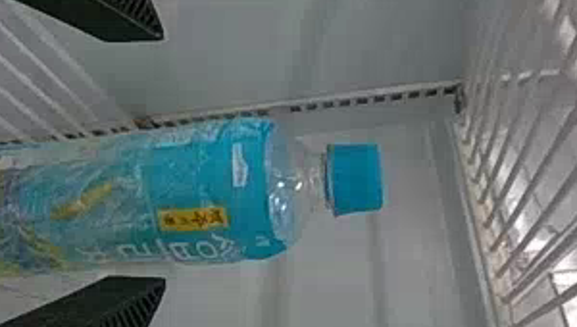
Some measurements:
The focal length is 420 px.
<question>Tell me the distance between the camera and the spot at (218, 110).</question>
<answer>about 36.1 centimetres</answer>
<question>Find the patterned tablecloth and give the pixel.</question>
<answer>I can't tell, because I don't see any patterned tablecloth.</answer>
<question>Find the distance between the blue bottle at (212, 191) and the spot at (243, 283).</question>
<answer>about 18.7 centimetres</answer>
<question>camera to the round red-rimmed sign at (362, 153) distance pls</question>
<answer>I can't answer that: there isn't a round red-rimmed sign in the photo.</answer>
